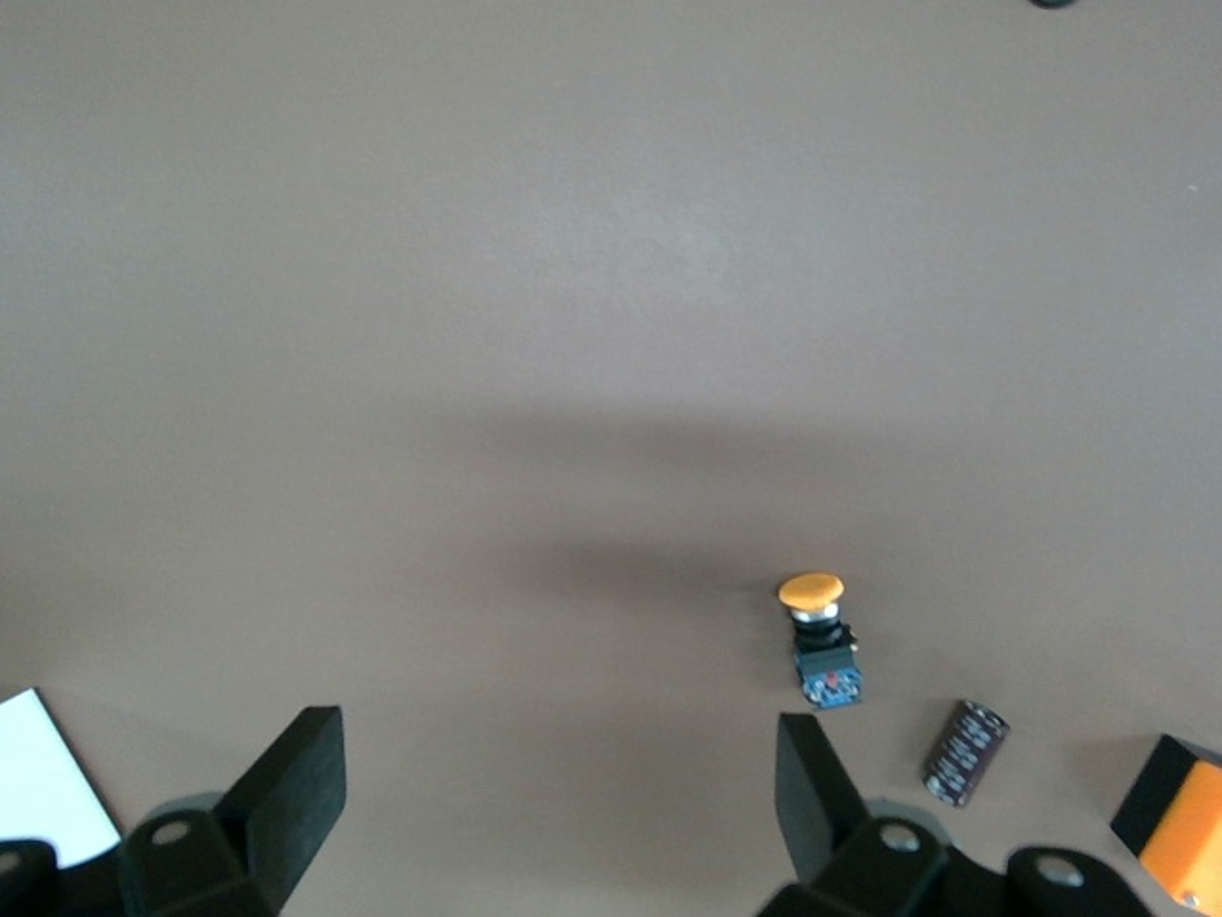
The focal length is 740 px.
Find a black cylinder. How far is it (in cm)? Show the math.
Position in the image: (970, 751)
Edges: (936, 797), (988, 708)
Size in the image = √((988 − 936)² + (797 − 708)²) = 103 px
Real size ≈ 6.7 cm
Distance = focal length × real size ÷ size in the image = 740 × 6.7 ÷ 103 = 48.1 cm
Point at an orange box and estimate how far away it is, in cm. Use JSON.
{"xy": [1182, 841], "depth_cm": 43.9}
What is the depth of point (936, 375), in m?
0.45
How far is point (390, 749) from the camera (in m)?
0.52
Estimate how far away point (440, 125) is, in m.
0.44
